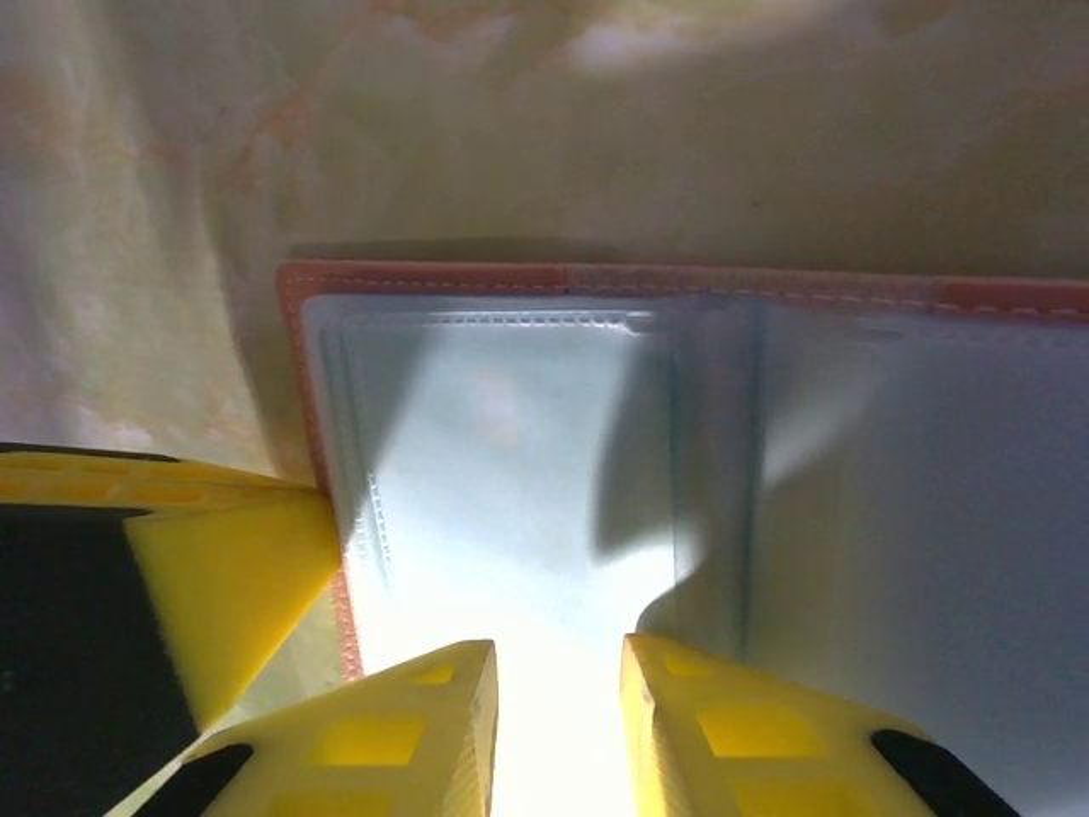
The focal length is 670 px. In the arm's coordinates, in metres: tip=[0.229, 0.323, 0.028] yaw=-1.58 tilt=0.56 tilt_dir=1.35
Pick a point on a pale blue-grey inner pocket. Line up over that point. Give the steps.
Pale blue-grey inner pocket: pixel (513, 462)
Going straight down, the gripper lands at: (607, 617)
Gap right in the image: about -0.015 m
Gap up in the image: about 0.024 m
Image right, in the arm's axes = (cos(yaw), sin(yaw)) = (cos(-1.58), sin(-1.58)) = (-0.009, -1.000)
Image up, in the arm's axes = (-sin(yaw), cos(yaw)) = (1.000, -0.009)
Move = gap right * image right + gap up * image up = -0.015 * (-0.009, -1.000) + 0.024 * (1.000, -0.009) = (0.024, 0.015) m
New position = tip + move = (0.229, 0.323) + (0.024, 0.015) = (0.253, 0.338) m
Distance to move = sqrt(0.024^2 + 0.015^2) = 0.028 m
Lined up to begin with (within 0.02 m)? 0.028 >= 0.02, so no
